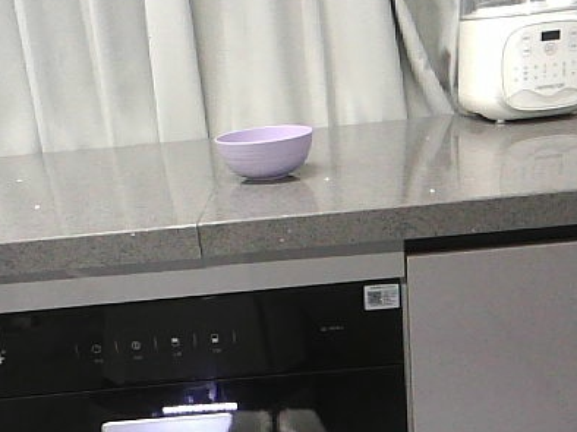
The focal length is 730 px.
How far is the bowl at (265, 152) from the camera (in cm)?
97.3
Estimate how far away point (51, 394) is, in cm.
89.2
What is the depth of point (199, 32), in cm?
134.0
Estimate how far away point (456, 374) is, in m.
0.866
